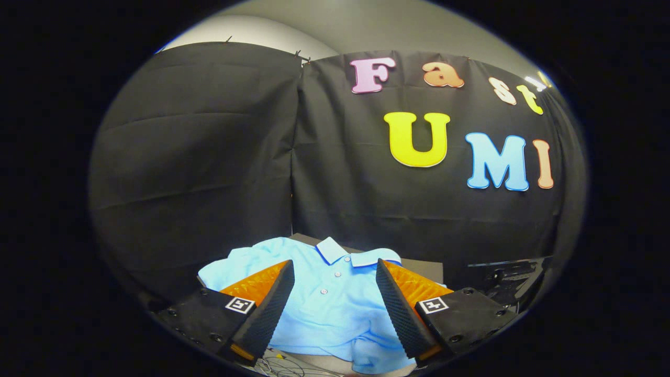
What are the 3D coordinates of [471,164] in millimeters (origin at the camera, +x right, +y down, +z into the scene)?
(614, -145, 598)

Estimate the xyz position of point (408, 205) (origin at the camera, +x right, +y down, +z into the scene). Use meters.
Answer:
(0.334, 0.078, 0.778)

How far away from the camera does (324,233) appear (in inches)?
36.00

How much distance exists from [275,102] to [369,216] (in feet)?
2.784

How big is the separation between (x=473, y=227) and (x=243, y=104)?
1.294 m

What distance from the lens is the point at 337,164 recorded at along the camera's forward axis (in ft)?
2.754

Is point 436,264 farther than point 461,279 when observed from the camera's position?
No

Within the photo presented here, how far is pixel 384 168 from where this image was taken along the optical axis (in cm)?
79.1

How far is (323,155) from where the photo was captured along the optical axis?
846 millimetres

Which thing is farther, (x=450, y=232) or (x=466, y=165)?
(x=450, y=232)

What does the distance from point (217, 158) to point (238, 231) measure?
0.398 m

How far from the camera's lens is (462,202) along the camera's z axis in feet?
2.112

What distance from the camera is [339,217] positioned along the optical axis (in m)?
0.882

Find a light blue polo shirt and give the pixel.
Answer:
(327,303)

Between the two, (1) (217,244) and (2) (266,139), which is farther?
(2) (266,139)

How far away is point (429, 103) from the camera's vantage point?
0.635 m

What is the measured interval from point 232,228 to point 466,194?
1119mm

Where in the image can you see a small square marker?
(239, 305)

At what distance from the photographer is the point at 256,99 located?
62.5cm
